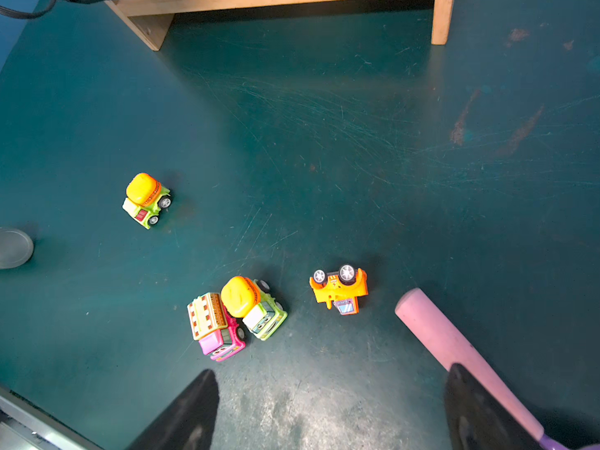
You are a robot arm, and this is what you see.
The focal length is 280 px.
**Question:** Would the test x < width / 2 evaluate to true for the pink handle?
**Answer:** No.

**Question:** After a horizontal flip of this frame, like a selfie preview, where would the pink handle appear: left or right?
**Answer:** Left.

